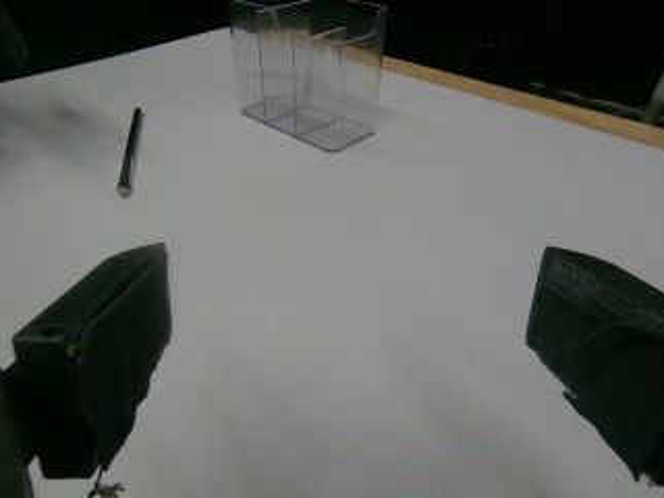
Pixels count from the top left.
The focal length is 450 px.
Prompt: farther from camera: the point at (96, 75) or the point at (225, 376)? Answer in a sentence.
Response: In this photo, of the point at (96, 75) and the point at (225, 376), the more distant one is the point at (96, 75).

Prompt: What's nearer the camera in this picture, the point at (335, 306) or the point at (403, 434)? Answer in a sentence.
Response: In the depth comparison of the point at (335, 306) and the point at (403, 434), the closer one is the point at (403, 434).

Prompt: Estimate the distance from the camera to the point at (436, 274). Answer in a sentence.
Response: The point at (436, 274) appears at a camera distance of 26.1 cm.

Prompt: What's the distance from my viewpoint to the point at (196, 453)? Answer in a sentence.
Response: Relative to the camera, the point at (196, 453) sits at a depth of 17.8 cm.

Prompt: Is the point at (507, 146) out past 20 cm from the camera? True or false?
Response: True

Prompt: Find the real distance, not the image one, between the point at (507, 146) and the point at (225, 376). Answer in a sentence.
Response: Going straight from the point at (507, 146) to the point at (225, 376) covers 29.9 cm.

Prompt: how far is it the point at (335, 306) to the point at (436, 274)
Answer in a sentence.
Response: The real-world distance between the point at (335, 306) and the point at (436, 274) is approximately 6.3 cm.

